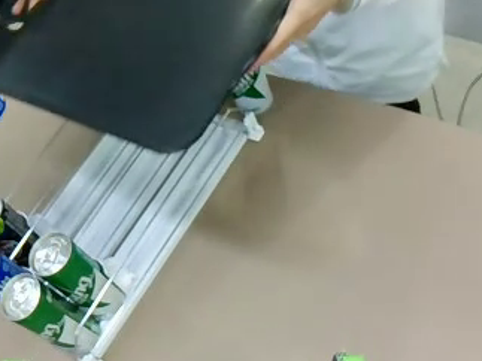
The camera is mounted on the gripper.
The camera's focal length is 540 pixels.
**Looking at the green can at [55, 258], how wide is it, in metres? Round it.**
0.05 m

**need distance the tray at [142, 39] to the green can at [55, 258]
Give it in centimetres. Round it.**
25 cm

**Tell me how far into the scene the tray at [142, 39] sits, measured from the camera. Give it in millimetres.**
576 mm

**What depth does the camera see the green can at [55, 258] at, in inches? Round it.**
21 in

